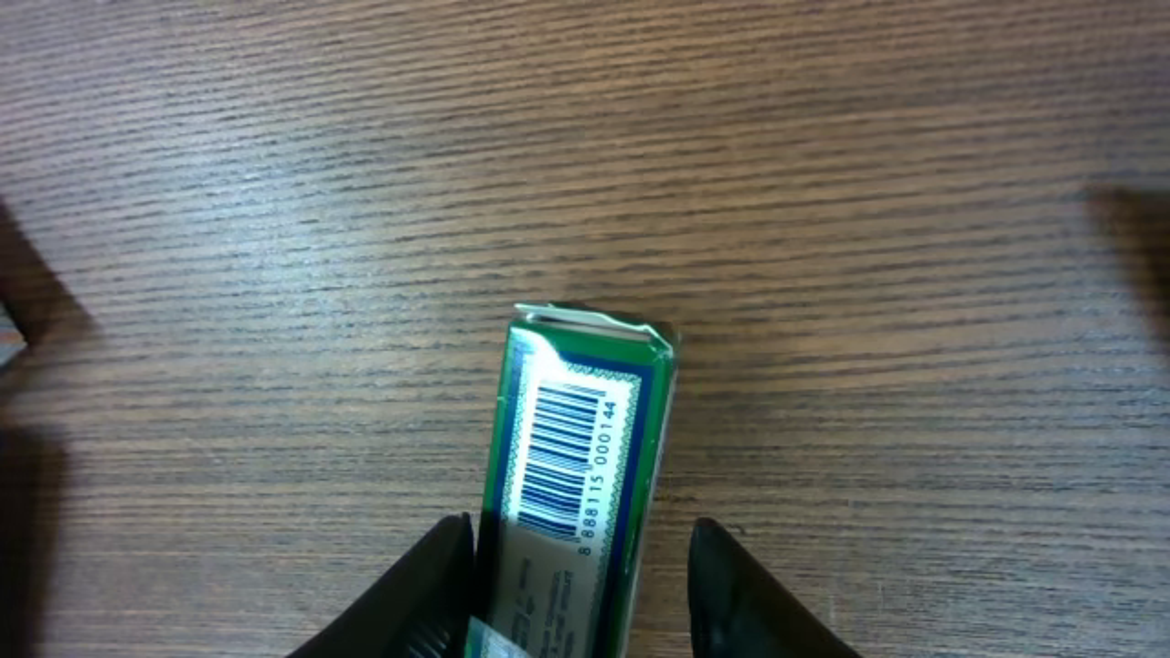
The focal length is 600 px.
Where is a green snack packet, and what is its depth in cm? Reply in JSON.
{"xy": [587, 381], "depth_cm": 8.2}
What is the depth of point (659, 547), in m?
0.121
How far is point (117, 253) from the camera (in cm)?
13.7
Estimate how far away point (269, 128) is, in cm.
12.9
